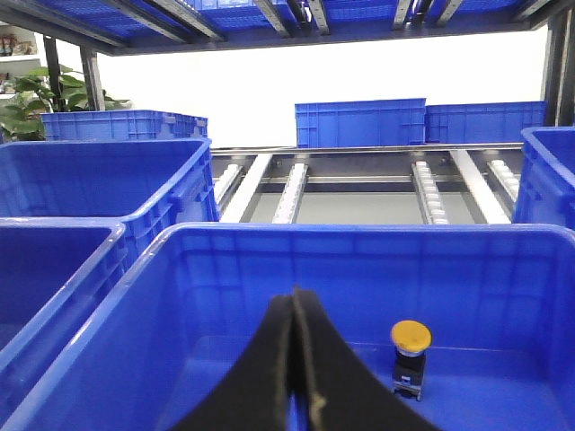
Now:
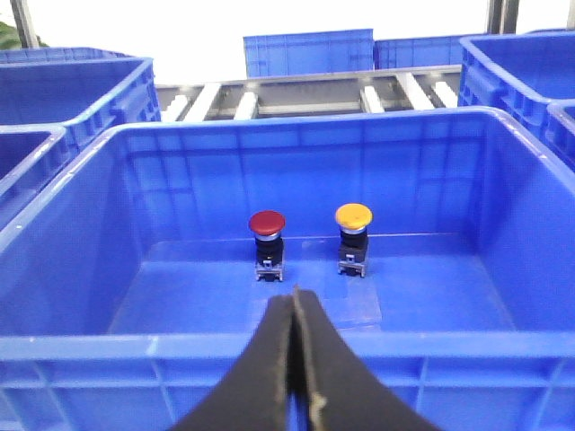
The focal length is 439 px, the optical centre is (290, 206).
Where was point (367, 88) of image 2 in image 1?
[418, 163]
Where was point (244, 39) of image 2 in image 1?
[296, 105]
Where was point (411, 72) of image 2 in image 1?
[466, 147]
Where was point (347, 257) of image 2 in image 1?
[402, 378]
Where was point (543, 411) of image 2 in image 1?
out of view
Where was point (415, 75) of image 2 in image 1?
[470, 151]
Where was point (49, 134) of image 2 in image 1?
[110, 231]
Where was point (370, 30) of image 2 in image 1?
[423, 100]
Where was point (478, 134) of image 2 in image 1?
[549, 254]
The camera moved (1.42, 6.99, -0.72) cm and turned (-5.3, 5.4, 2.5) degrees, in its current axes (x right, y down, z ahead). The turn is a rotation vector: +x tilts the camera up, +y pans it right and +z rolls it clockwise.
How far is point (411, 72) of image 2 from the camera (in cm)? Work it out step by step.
Match in image 1: (466, 147)
Lens distortion: small
Without the rotation = (466, 147) rotated by (5.3, -5.4, -2.5) degrees = (419, 101)
Shift in y = 101 - 72 = 29 px
Pixels from centre = 101 - 206 = -105 px
Depth = (focal length × move down - pixels from centre × move ahead) / shift = (439 × 6.99 - (-105) × (-0.72)) / 29 = (3068.61 - 75.6) / 29 = 2993.01 / 29 = 103.2 cm
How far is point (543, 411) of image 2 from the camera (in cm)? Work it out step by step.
Match in image 1: out of view, so can't triangulate
Estimated depth ≈ 23.1 cm
